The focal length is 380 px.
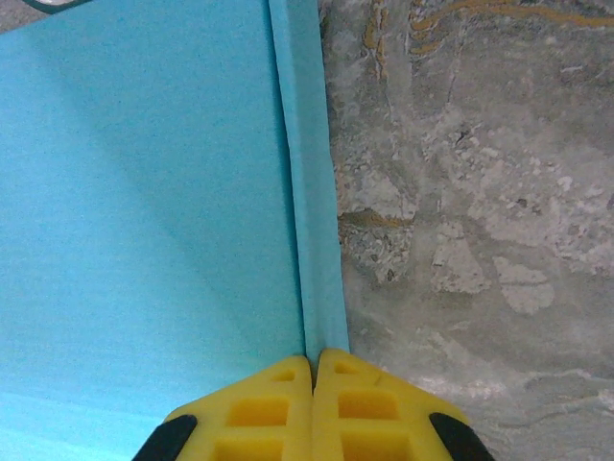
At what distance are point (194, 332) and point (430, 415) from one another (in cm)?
8.8

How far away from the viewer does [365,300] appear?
113mm

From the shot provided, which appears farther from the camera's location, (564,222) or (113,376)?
(113,376)

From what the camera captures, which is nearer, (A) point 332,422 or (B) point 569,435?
(A) point 332,422

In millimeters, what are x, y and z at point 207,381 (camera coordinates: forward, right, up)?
(128, -35, -52)

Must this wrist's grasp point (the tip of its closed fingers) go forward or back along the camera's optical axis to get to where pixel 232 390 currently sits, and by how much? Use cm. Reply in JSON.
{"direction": "back", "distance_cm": 2.1}

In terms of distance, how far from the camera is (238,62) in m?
0.11

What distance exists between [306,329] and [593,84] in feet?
0.30

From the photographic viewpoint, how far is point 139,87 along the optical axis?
0.397 feet

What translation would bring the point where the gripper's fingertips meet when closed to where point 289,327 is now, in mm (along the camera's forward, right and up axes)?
(18, -7, 7)

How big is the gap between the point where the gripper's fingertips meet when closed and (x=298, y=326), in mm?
19

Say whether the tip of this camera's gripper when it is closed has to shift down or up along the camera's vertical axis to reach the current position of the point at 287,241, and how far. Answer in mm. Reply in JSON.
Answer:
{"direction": "up", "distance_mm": 32}

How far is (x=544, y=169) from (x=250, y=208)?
0.257ft

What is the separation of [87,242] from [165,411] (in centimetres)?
7.0

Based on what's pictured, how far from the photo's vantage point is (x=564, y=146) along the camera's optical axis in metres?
0.09

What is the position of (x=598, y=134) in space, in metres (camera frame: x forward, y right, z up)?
(0.086, 0.067, 0.022)

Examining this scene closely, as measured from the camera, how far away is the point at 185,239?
124mm

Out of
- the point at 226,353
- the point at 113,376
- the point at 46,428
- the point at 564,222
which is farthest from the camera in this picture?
the point at 46,428

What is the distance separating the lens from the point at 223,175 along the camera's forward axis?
11.4cm

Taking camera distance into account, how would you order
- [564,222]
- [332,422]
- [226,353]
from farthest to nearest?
[226,353], [564,222], [332,422]

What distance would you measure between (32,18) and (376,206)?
150mm

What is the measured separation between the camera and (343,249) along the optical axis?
0.11 meters

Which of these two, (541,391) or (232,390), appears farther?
(541,391)

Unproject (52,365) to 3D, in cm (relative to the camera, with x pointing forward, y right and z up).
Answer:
(15.9, -11.0, -5.8)

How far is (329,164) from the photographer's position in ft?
0.35

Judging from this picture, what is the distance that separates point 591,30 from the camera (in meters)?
0.08
